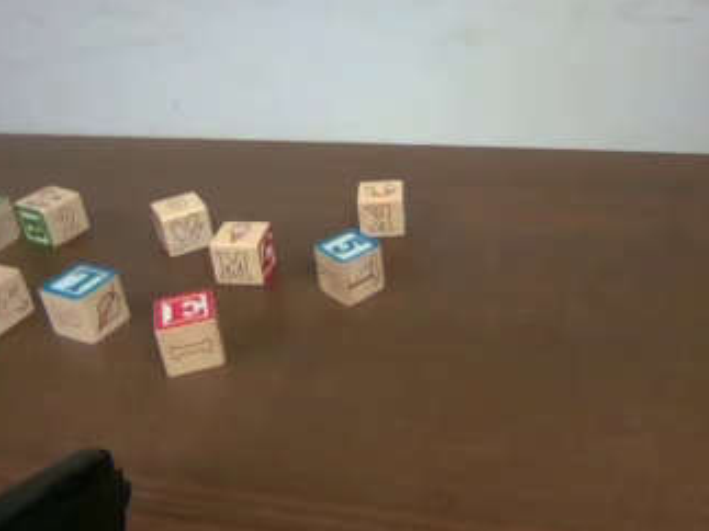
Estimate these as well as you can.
Input: Would you say the pale block at (x=86, y=303) is wider than 2 inches? Return a boolean.
Output: False
